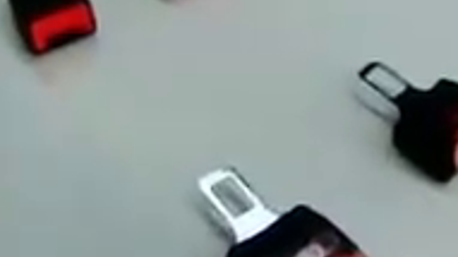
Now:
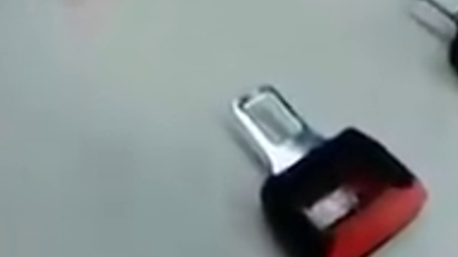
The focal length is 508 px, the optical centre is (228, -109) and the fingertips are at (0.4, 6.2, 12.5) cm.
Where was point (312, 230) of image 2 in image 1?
out of view
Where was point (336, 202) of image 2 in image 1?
out of view
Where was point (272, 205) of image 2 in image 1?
out of view
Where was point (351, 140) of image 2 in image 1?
[302, 215]
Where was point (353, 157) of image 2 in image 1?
[304, 229]
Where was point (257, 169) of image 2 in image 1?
[222, 239]
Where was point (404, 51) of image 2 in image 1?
[350, 133]
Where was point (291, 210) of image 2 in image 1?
out of view
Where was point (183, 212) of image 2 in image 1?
out of view
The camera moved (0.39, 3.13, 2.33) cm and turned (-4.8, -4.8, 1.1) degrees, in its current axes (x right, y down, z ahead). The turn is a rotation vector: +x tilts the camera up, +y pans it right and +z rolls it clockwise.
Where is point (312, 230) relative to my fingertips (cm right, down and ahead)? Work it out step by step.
Same point in image 1: out of view, so can't triangulate
Estimated depth ≈ 14.1 cm
Right of the camera ≈ 2.8 cm
Down from the camera ≈ 11.3 cm
From the fingertips = (right, down, depth) − fingertips = (2.8, 11.3, 14.1) − (0.4, 6.2, 12.5) = (2.4, 5.1, 1.6) cm
Between the fingers? no
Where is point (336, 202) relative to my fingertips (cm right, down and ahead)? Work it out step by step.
Same point in image 1: out of view, so can't triangulate
Estimated depth ≈ 14.6 cm
Right of the camera ≈ 3.7 cm
Down from the camera ≈ 10.5 cm
From the fingertips = (right, down, depth) − fingertips = (3.7, 10.5, 14.6) − (0.4, 6.2, 12.5) = (3.3, 4.3, 2.1) cm
Between the fingers? no
